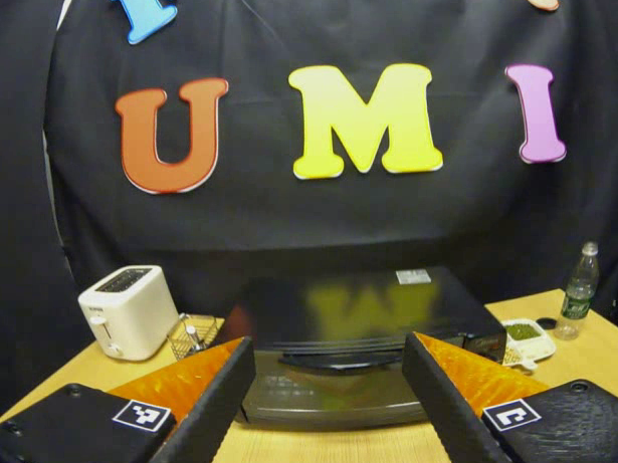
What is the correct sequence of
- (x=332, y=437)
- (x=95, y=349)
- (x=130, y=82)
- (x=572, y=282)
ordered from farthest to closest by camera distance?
(x=130, y=82)
(x=95, y=349)
(x=572, y=282)
(x=332, y=437)

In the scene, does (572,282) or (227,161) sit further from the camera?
(227,161)

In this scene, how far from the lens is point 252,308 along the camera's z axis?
1.260ft

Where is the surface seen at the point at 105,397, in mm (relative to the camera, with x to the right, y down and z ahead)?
(-66, 62, 74)

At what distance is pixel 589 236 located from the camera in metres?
0.628

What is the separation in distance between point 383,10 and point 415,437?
92.7 centimetres

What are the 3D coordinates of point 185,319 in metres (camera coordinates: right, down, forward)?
(-0.286, 0.235, 0.679)

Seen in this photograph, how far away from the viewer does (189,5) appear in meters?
0.576

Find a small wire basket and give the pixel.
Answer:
[194,333]

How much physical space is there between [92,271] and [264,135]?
0.649 m

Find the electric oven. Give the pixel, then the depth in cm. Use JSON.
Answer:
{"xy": [353, 336], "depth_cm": 30.2}

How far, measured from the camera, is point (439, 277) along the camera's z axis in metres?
0.411

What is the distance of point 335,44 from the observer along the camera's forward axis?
0.609m

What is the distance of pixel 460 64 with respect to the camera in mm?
598

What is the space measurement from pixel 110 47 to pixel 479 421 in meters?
1.012

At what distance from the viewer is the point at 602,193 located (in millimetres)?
588

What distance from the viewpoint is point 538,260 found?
2.204 ft

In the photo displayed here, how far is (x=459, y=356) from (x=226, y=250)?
629 millimetres

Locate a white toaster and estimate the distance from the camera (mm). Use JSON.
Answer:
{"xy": [129, 312], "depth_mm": 477}

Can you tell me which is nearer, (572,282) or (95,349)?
(572,282)
